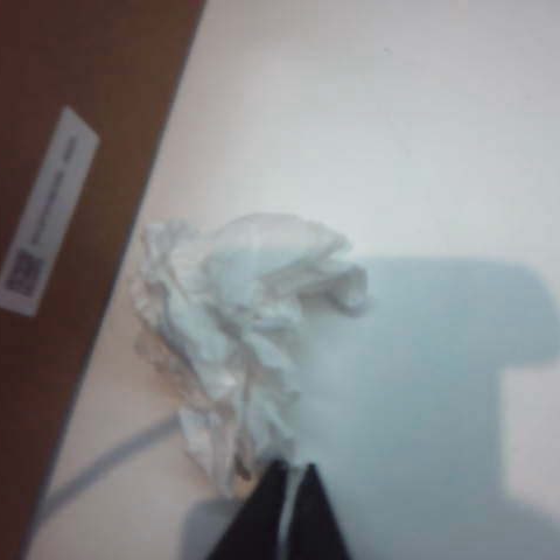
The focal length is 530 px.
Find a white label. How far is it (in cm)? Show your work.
Position in the image: (44, 210)
Edges: (11, 311), (82, 119)
Span in the image = √((82 - 11)² + (311 - 119)²) = 205 px
Actual span ≈ 4.3 cm
Distance = focal length · actual span / span in the image = 530 · 4.3 / 205 = 11.1 cm
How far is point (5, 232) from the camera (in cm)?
10.1
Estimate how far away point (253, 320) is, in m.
0.109
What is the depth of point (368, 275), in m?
0.133
